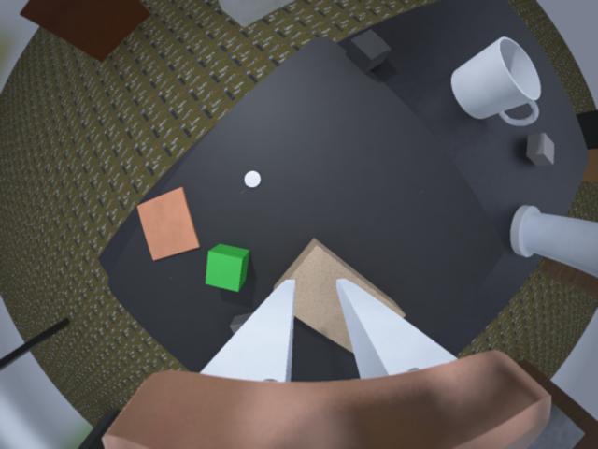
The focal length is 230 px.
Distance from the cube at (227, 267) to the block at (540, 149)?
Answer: 521 millimetres
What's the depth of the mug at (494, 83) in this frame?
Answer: 175 millimetres
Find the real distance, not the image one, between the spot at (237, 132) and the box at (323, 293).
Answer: 211 millimetres
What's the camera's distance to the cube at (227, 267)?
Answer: 242 millimetres
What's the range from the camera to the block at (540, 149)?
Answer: 229 millimetres
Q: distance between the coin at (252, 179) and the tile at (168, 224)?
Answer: 127 millimetres
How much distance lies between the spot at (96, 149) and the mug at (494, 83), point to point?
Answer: 1886 millimetres
